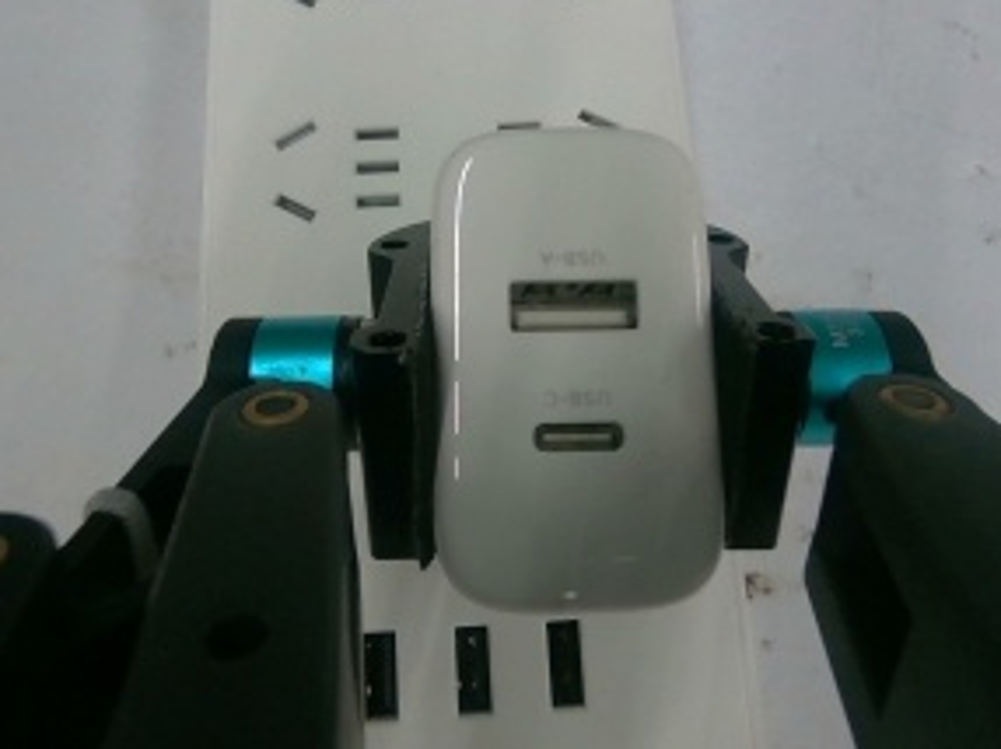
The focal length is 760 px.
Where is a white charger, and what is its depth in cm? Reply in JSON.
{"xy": [579, 453], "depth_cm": 9.0}
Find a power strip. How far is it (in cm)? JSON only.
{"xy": [421, 26], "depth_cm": 13.9}
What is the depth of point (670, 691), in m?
0.113
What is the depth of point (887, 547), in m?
0.065
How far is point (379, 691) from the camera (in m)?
0.113
